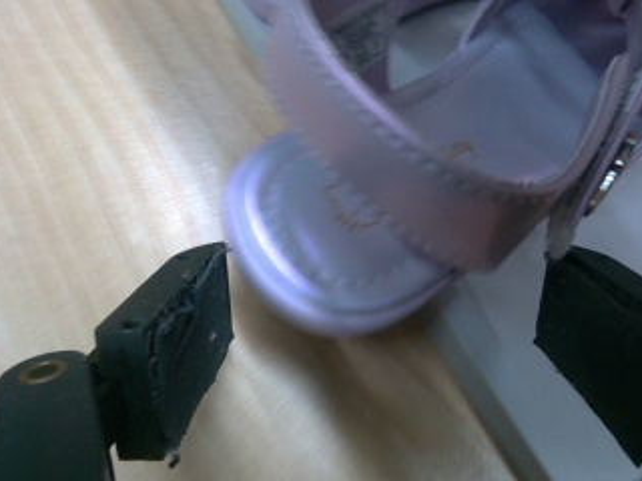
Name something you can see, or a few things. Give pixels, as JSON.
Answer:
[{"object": "pale lilac sandal", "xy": [376, 201]}, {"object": "buckled strap", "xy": [608, 169]}]

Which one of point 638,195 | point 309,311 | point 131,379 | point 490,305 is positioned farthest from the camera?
point 638,195

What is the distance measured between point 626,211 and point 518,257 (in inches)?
1.85

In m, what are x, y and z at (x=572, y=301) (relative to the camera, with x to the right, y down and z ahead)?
(0.047, 0.011, 0.078)

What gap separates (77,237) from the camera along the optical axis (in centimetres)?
12.0

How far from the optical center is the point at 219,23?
0.16 m

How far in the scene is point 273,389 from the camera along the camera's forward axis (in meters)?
0.11

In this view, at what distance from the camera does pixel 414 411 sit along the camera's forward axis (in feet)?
0.36

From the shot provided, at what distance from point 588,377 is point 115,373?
7.8 cm

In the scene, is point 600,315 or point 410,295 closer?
point 600,315

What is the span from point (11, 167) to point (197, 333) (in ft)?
0.29

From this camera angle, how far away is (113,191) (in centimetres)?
12.7

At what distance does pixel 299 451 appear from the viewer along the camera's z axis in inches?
4.13

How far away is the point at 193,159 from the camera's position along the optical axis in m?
0.13

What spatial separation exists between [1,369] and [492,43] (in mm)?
160

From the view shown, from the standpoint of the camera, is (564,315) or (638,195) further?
(638,195)

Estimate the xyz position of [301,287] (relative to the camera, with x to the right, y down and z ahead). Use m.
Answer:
(-0.004, 0.011, 0.098)

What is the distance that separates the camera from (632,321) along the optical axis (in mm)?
65
